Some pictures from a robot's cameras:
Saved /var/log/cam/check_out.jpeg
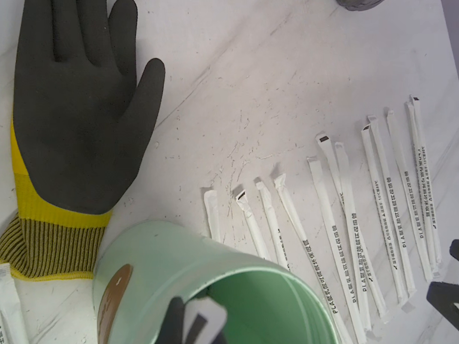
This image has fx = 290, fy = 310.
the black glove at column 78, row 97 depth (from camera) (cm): 21.6
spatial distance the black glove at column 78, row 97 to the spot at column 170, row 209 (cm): 12.3
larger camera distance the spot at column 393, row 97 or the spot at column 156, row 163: spot at column 393, row 97
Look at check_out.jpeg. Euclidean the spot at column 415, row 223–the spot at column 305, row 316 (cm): 35.3
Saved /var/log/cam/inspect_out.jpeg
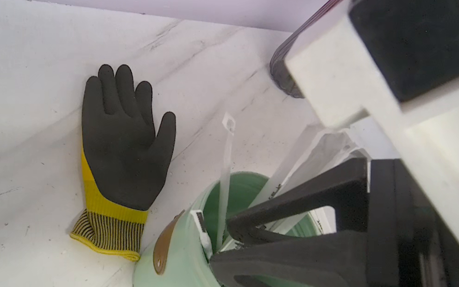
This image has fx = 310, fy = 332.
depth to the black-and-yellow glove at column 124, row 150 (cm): 35.5
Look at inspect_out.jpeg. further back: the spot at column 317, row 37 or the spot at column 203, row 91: spot at column 203, row 91
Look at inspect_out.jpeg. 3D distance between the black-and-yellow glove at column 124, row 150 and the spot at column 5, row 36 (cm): 20.7
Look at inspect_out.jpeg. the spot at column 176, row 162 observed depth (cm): 41.0
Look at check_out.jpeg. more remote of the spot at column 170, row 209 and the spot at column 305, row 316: spot at column 170, row 209
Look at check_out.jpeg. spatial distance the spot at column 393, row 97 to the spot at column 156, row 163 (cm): 36.1
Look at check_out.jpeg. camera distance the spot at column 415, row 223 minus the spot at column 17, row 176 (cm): 24.8
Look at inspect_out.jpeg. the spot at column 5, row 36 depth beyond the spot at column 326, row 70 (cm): 26.3
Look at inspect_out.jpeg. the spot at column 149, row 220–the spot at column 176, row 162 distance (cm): 9.0
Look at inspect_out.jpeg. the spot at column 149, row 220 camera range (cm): 34.6
